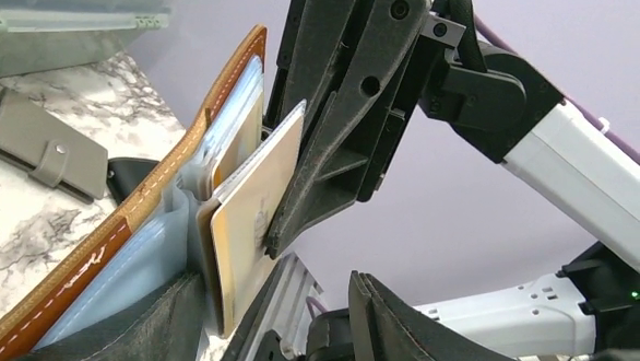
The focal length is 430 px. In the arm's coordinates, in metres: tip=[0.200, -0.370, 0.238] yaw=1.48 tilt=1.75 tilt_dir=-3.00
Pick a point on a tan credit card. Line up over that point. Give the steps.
Tan credit card: pixel (252, 207)
Spot straight below the gripper: (230, 309)
Offset right in the image ~ -0.025 m (measured in the arm's xy plane; from this camera angle, the point appears right of the landing spot)
Offset up in the image ~ 0.007 m
Image right, in the arm's axes = (cos(yaw), sin(yaw)) = (cos(1.48), sin(1.48)) = (0.091, 0.996)
Image up, in the arm's axes = (-sin(yaw), cos(yaw)) = (-0.996, 0.091)
Move = offset right * image right + offset up * image up = -0.025 * (0.091, 0.996) + 0.007 * (-0.996, 0.091) = (-0.009, -0.024) m
Target = tip + move = (0.200, -0.370) + (-0.009, -0.024) = (0.191, -0.394) m
Distance to move = sqrt((-0.009)**2 + (-0.024)**2) = 0.026 m
Lined up already (within 0.02 m)? 0.026 >= 0.02, so no
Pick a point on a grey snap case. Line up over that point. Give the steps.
Grey snap case: pixel (45, 158)
Spot straight below the gripper: (230, 309)
Offset right in the image ~ -0.085 m
Offset up in the image ~ 0.225 m
Image right, in the arm's axes = (cos(yaw), sin(yaw)) = (cos(1.48), sin(1.48)) = (0.091, 0.996)
Image up, in the arm's axes = (-sin(yaw), cos(yaw)) = (-0.996, 0.091)
Move = offset right * image right + offset up * image up = -0.085 * (0.091, 0.996) + 0.225 * (-0.996, 0.091) = (-0.232, -0.064) m
Target = tip + move = (0.200, -0.370) + (-0.232, -0.064) = (-0.032, -0.434) m
Distance to move = sqrt((-0.232)**2 + (-0.064)**2) = 0.241 m
Lined up already (within 0.02 m)? 0.241 >= 0.02, so no
